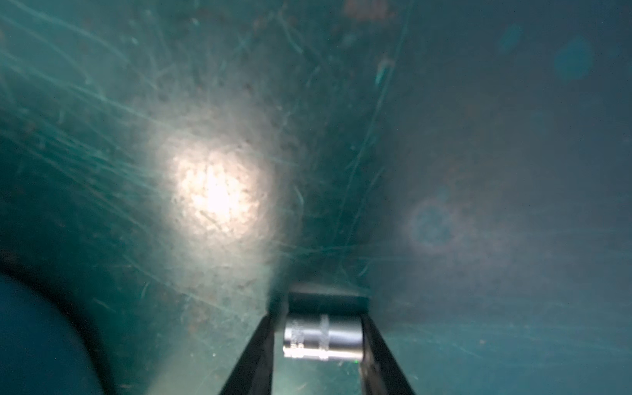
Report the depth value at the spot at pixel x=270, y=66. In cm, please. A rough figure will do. Maybe 6 cm.
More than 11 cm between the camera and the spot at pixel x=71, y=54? no
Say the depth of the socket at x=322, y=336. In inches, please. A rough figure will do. Depth: 3 in.
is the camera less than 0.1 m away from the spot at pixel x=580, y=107 yes
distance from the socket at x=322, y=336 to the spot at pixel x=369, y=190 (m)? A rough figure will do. They're about 0.05 m apart.
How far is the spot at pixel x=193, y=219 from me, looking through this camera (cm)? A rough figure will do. Looks like 8 cm.
